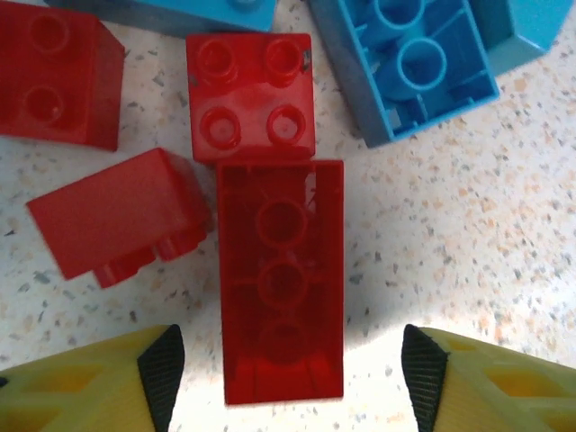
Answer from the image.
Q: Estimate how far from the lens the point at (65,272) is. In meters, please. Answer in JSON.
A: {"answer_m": 0.077}
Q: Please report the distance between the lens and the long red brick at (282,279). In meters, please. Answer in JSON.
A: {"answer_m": 0.092}
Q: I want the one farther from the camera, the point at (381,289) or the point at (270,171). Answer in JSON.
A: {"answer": "point at (381,289)"}
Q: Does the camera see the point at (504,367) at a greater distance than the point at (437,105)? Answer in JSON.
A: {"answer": false}
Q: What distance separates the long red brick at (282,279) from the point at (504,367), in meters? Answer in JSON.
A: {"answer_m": 0.052}
